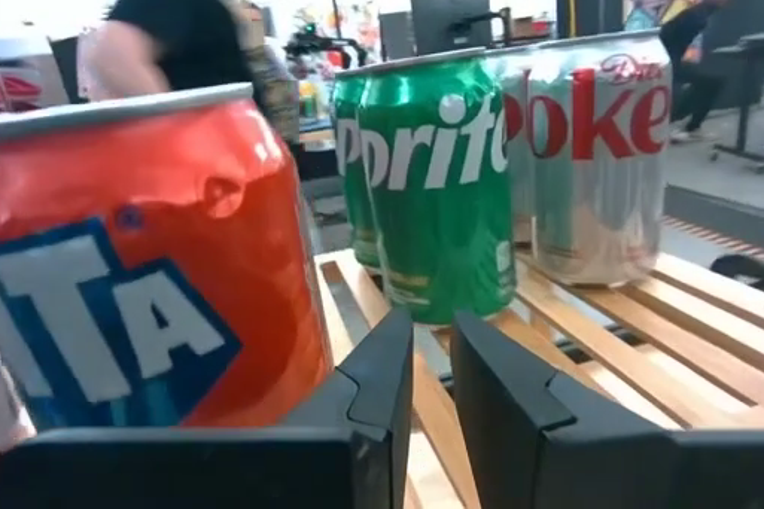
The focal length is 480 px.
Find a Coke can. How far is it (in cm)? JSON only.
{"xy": [599, 78], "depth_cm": 20.9}
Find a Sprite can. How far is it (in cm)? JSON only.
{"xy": [431, 115], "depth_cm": 18.8}
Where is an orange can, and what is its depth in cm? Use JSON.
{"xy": [122, 231], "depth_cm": 8.1}
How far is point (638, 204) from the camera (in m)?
0.23
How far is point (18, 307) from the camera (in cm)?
8.2
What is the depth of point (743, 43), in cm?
335.7
